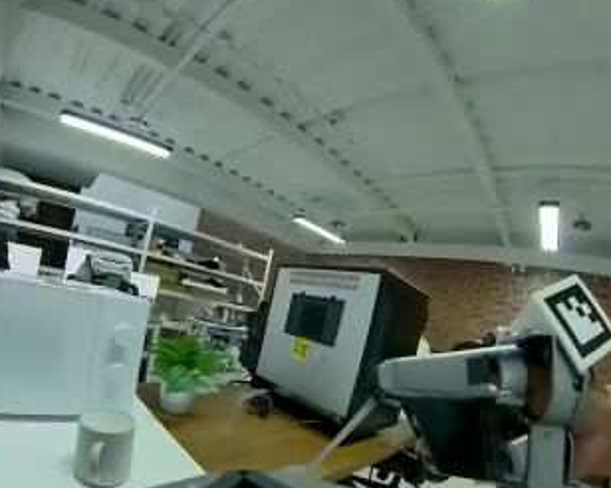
### Quick one: depth of the mug @ (106, 447), in feet? Reply in plain English.
0.9 feet or so.

### For this photo, is point (175, 314) or point (425, 227) closer to the camera? Reply in plain English.
Point (175, 314) is closer.

### If I drew a straight line from the mug @ (106, 447) to point (425, 227), how long would it be, in feet? Reply in plain English.
Just about 16.7 feet.

### In this picture, how far from the camera is point (217, 189), in feet? Reply in plain English.
Depth: 15.0 feet.

### depth from camera for point (114, 419)
Give it in feet. Reply in plain English.
It's roughly 1.0 feet from the lens.

### What distance is point (225, 439) from the camera at, in feet? Reply in plain English.
Its depth is about 1.8 feet.

### Say the depth of point (233, 312). Give it in feet. Reply in plain English.
It's 12.6 feet away.

